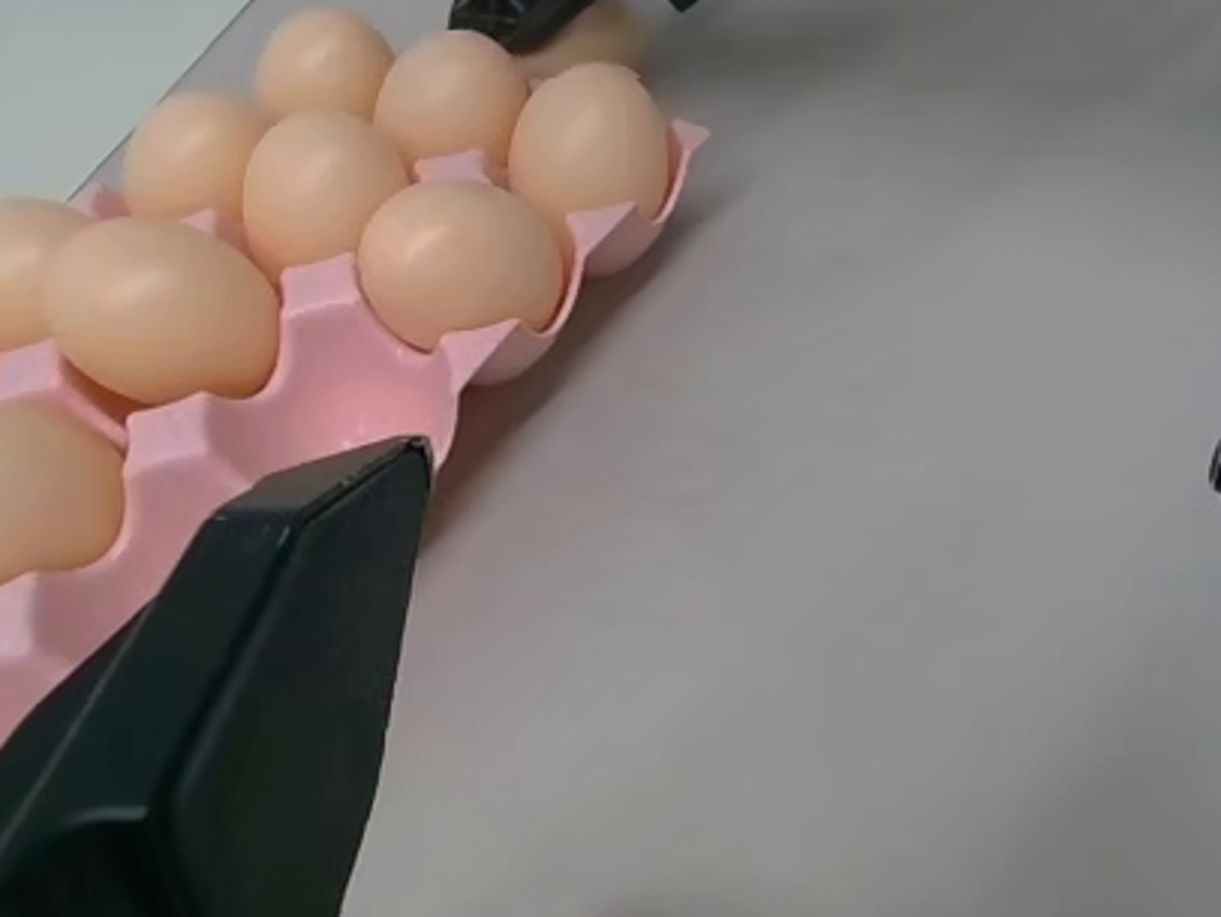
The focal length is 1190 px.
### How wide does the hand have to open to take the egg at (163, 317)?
about 1.8 inches

